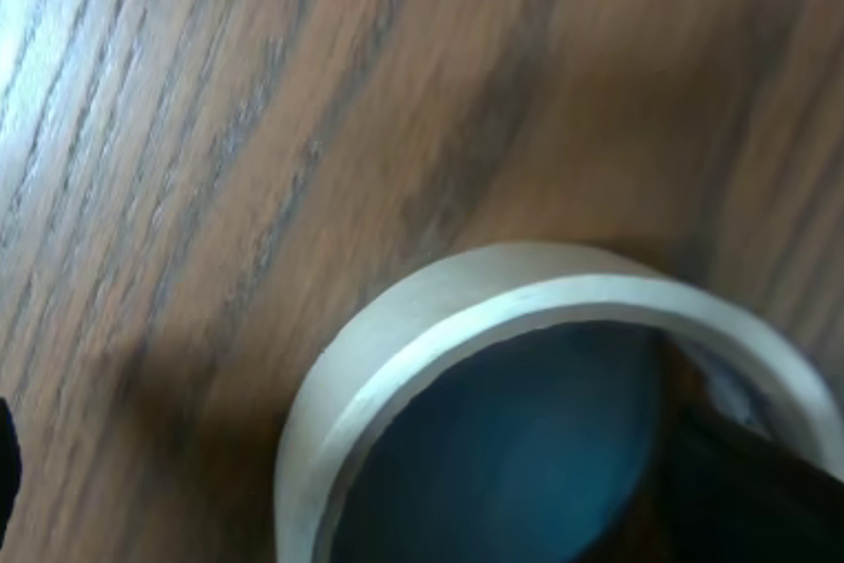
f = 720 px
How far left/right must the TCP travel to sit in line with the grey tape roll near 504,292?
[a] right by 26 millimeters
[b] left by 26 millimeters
a

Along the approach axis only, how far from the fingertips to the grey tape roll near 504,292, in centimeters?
1.6 centimeters

